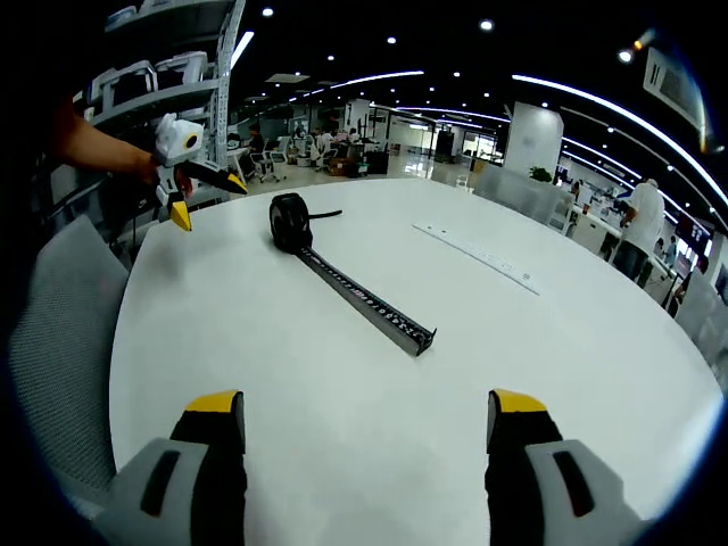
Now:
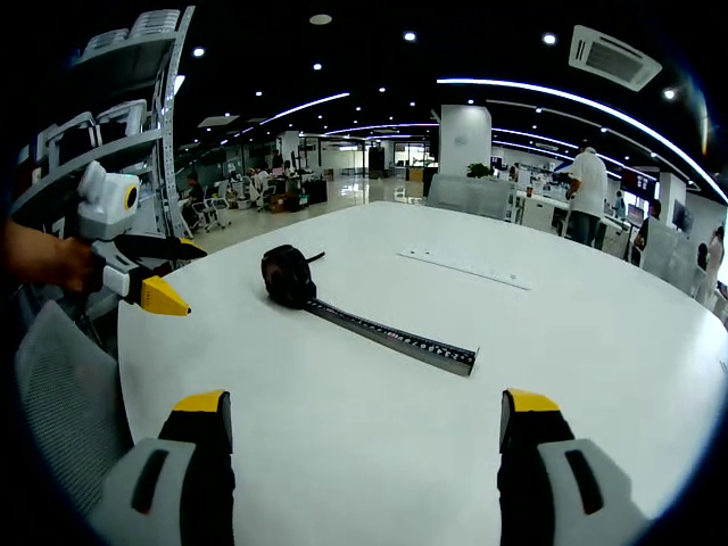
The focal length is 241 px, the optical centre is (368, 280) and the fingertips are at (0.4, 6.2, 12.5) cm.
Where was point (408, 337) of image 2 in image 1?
[372, 299]
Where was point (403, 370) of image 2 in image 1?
[360, 332]
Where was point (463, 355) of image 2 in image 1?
[418, 332]
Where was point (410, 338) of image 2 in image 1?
[373, 300]
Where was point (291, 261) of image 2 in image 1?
[291, 207]
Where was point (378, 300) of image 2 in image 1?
[374, 264]
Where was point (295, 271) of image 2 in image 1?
[292, 217]
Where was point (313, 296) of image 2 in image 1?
[308, 244]
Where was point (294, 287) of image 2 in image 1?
[289, 232]
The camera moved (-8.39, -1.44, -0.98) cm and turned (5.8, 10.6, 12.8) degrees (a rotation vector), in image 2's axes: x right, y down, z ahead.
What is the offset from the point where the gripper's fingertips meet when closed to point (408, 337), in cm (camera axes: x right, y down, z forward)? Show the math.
Match in image 1: (372, 299)
Lens distortion: small
With the camera's turn undone = (372, 299) rotated by (-5.8, -10.6, -12.8) degrees = (334, 328)
Shift in x = 334 - 408 = -74 px
Pixels from centre = 334 - 368 = -34 px
Depth = (focal length * move right - pixels from centre * move ahead) / shift = (241 * (-8.39) - (-34) * (-0.98)) / (-74) = (-2021.99 - 33.32) / (-74) = -2055.31 / (-74) = 27.8 cm
Right of the camera ≈ 4.8 cm
Down from the camera ≈ 6.7 cm
Offset = (right, down, depth) - fingertips = (4.8, 6.7, 27.8) - (0.4, 6.2, 12.5) = (4.4, 0.5, 15.3) cm
Would closing now pinch that exact spot? no
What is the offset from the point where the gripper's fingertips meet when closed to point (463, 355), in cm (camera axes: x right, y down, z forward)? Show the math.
Match in image 1: (418, 332)
Lens distortion: too large to triangulate
Estimated depth ≈ 23.9 cm
Right of the camera ≈ 10.3 cm
Down from the camera ≈ 8.1 cm
Offset = (right, down, depth) - fingertips = (10.3, 8.1, 23.9) - (0.4, 6.2, 12.5) = (9.9, 1.9, 11.4) cm
Would closing now pinch that exact spot? no
